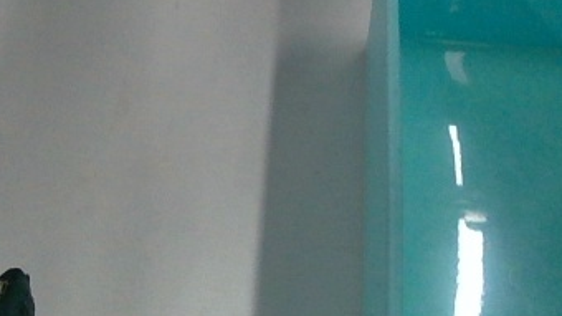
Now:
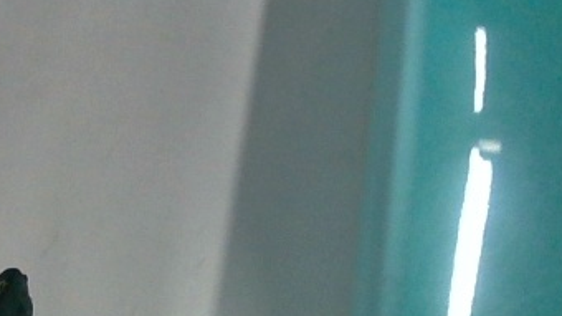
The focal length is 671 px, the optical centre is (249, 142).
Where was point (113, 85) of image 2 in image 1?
[147, 201]
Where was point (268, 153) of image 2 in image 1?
[282, 250]
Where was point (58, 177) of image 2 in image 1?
[107, 283]
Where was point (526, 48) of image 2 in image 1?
[487, 147]
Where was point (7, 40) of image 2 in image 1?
[55, 169]
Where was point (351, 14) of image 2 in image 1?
[340, 128]
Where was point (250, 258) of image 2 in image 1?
out of view
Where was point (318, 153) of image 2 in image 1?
[323, 247]
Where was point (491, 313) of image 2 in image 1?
out of view
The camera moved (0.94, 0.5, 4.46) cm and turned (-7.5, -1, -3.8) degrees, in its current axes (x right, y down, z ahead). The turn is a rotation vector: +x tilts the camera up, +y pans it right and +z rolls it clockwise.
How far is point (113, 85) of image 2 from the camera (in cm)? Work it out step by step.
In image 1: (147, 201)
Lens distortion: small
Corrected for the turn = (147, 201) rotated by (7.5, 1, 3.8) degrees = (158, 107)
Shift in x = 158 − 113 = 45 px
Pixels from centre = 158 − 249 = -91 px
Depth = (focal length × move right − pixels from centre × move ahead) / shift = (671 × 0.94 − (-91) × 4.46) / 45 = (630.74 − (-405.86)) / 45 = 1036.6 / 45 = 23.0 cm
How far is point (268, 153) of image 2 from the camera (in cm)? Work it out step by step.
In image 1: (282, 250)
Lens distortion: small
Corrected for the turn = (282, 250) rotated by (7.5, 1, 3.8) degrees = (289, 164)
Shift in x = 289 − 268 = 21 px
Pixels from centre = 289 − 249 = 40 px
Depth = (focal length × move right − pixels from centre × move ahead) / shift = (671 × 0.94 − 40 × 4.46) / 21 = (630.74 − 178.4) / 21 = 452.34 / 21 = 21.5 cm
